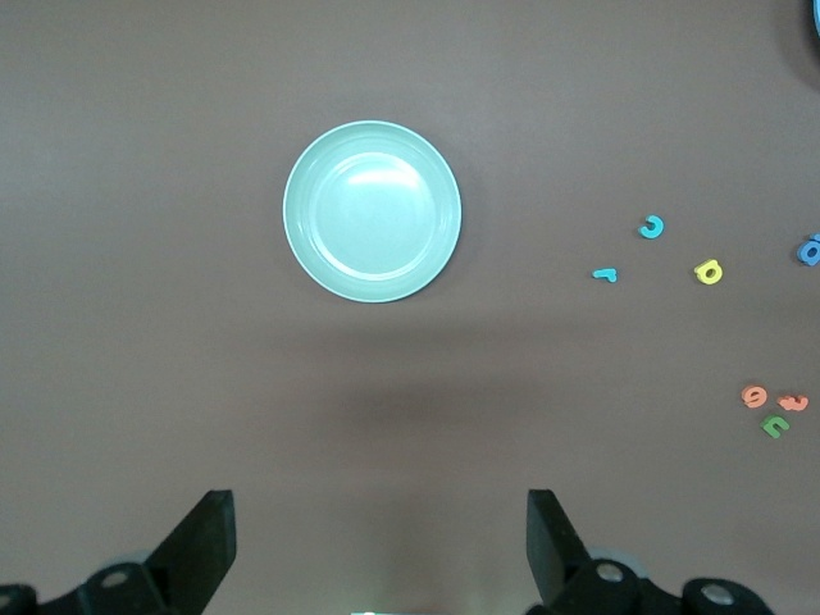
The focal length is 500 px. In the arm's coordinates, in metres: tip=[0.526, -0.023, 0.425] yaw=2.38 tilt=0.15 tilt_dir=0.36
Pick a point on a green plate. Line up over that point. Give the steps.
Green plate: at (372, 212)
Going straight down, the gripper lands at: (429, 283)
Gap right in the picture ≈ -0.064 m
Gap up in the picture ≈ 0.084 m
Picture right, in the arm's axes = (cos(yaw), sin(yaw)) = (cos(2.38), sin(2.38)) = (-0.724, 0.690)
Picture up, in the arm's axes = (-sin(yaw), cos(yaw)) = (-0.690, -0.724)
Move = gap right · picture right + gap up · picture up = -0.064 · (-0.724, 0.690) + 0.084 · (-0.690, -0.724) = (-0.012, -0.105) m
Goal = tip + move = (0.526, -0.023) + (-0.012, -0.105) = (0.514, -0.128) m
Distance to move = √((-0.012)² + (-0.105)²) = 0.106 m
Lined up before moving (within 0.02 m)? 0.106 ≥ 0.02, so no
